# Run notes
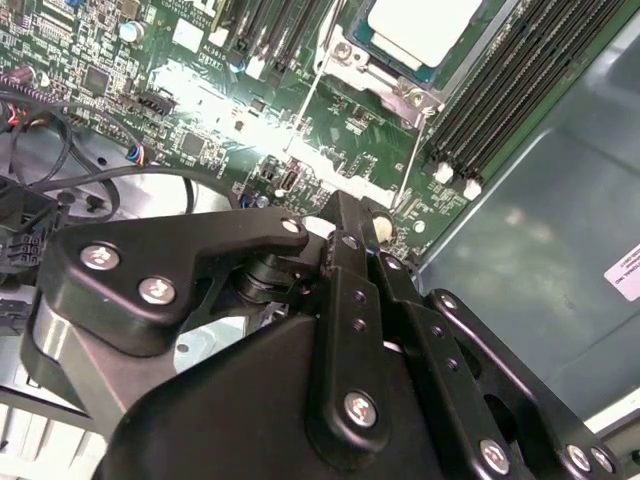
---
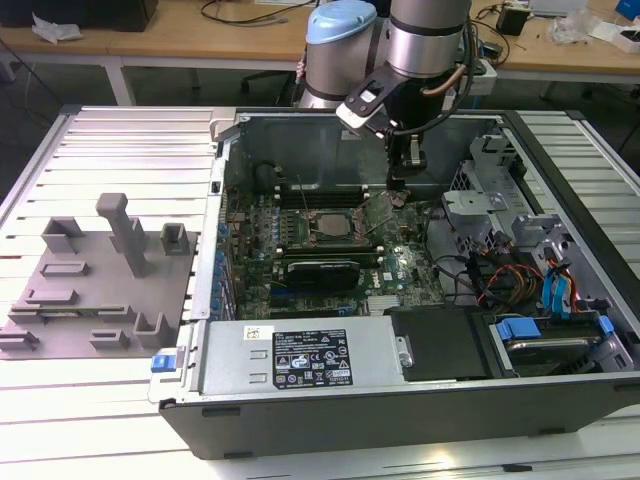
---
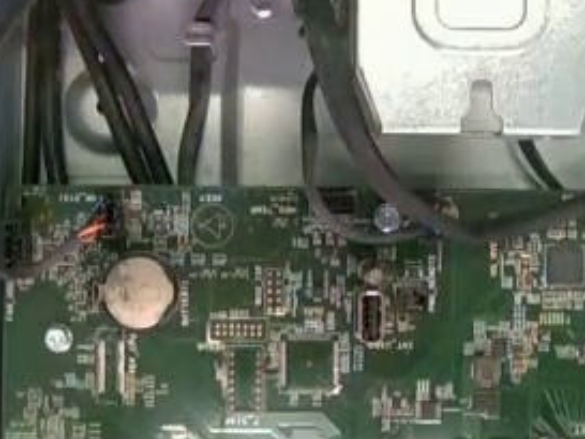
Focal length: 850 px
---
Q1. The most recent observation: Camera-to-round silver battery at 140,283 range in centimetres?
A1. 24.2 centimetres

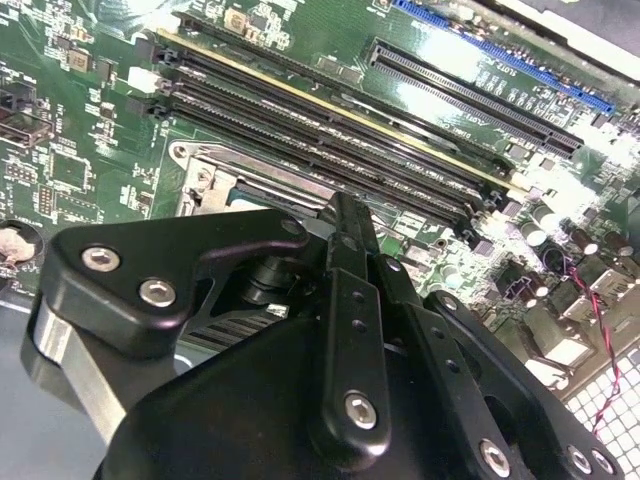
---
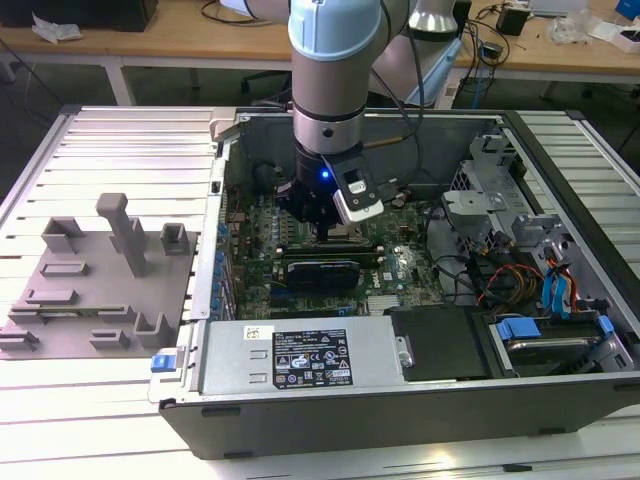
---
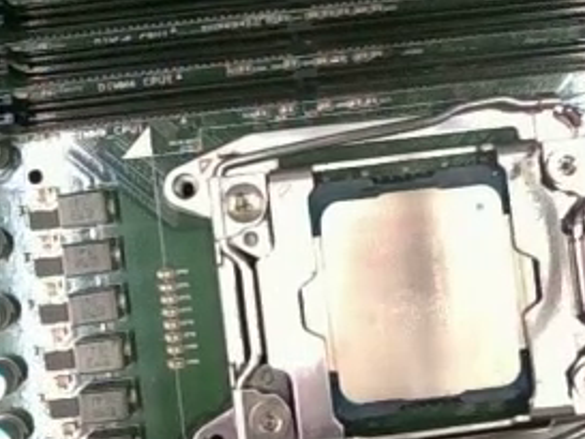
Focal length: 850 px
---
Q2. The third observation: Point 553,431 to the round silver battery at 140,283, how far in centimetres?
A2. 12.7 centimetres

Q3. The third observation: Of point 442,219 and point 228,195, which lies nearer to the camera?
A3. Point 442,219

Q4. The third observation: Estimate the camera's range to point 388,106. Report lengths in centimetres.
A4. 16.5 centimetres

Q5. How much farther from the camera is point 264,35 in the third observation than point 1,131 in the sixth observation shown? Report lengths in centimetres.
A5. 7.8 centimetres

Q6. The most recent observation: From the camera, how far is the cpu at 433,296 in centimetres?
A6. 18.0 centimetres

